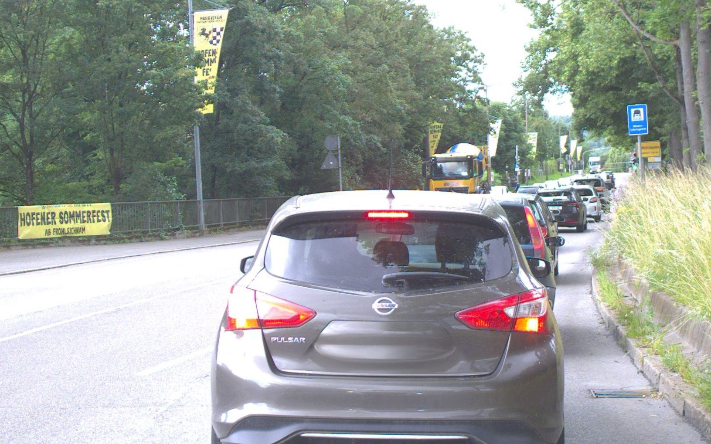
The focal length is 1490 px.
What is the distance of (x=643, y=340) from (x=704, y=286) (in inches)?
30.0

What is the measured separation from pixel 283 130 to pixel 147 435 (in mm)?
46345

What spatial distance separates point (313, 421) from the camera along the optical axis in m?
6.94

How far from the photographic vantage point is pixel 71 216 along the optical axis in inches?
1654

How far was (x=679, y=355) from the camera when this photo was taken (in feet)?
40.5

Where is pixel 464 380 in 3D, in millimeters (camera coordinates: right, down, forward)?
(507, 733, 6978)

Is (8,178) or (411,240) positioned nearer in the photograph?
(411,240)

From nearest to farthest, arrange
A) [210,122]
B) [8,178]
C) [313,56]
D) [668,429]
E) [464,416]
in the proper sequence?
1. [464,416]
2. [668,429]
3. [8,178]
4. [210,122]
5. [313,56]

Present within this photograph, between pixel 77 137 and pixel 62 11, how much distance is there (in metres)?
9.12

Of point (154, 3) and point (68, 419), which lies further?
point (154, 3)

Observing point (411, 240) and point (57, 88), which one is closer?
point (411, 240)

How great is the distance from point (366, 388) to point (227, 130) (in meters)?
50.1

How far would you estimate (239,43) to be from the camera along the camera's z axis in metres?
55.9

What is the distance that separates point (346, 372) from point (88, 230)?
36.4m

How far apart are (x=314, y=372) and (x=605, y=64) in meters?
46.4

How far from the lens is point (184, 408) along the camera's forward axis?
10.5 meters

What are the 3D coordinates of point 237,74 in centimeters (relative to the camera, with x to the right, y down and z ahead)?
(-446, -555, 5642)

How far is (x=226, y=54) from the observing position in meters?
50.3

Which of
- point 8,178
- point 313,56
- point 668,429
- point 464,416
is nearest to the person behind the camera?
point 464,416

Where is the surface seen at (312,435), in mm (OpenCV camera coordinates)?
(-201, 991, 6963)

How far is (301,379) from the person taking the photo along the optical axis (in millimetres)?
7044

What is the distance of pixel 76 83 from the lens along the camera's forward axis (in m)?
46.9

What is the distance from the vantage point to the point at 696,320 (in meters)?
13.2
